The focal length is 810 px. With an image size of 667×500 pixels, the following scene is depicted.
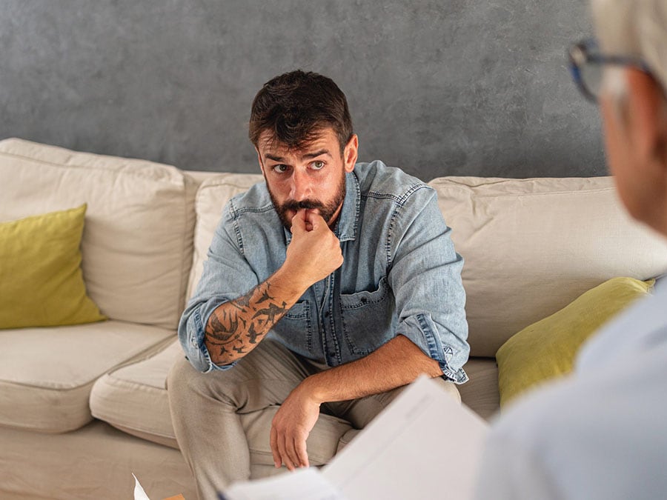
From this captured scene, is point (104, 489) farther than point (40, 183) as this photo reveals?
No

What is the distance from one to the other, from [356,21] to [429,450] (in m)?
1.80

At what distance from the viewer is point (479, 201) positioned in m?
2.09

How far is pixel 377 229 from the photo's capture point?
1.75 meters

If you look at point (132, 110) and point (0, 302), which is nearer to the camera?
point (0, 302)

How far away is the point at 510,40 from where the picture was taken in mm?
2323

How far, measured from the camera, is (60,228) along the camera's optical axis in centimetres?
238

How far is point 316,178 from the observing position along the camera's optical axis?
1680mm

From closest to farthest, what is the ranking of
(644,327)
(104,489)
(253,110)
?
1. (644,327)
2. (253,110)
3. (104,489)

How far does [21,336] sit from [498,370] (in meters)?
1.32

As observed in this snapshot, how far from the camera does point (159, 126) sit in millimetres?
2742

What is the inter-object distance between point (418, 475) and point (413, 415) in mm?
66

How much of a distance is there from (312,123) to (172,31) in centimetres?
122

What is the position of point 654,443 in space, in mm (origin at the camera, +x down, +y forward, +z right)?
(107, 458, 177)

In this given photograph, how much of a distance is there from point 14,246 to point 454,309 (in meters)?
1.40

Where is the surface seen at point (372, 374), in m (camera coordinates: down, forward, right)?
(0.25, 1.61, 0.08)

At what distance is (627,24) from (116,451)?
173 cm

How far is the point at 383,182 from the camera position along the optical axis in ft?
5.88

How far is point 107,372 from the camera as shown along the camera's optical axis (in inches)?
80.9

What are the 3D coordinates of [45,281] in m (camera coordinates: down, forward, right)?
(0.09, 2.34, -0.85)

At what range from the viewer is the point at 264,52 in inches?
101

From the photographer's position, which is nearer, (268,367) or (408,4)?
(268,367)

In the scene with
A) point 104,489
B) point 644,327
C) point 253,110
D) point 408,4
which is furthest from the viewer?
point 408,4
